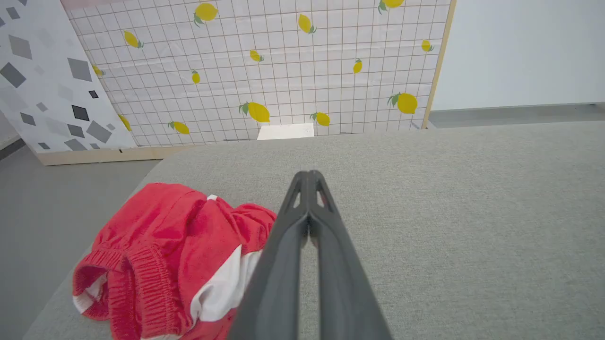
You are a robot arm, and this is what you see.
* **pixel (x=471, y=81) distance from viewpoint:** 93 centimetres
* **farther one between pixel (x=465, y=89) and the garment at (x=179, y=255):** pixel (x=465, y=89)
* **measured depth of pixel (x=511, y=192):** 27 centimetres
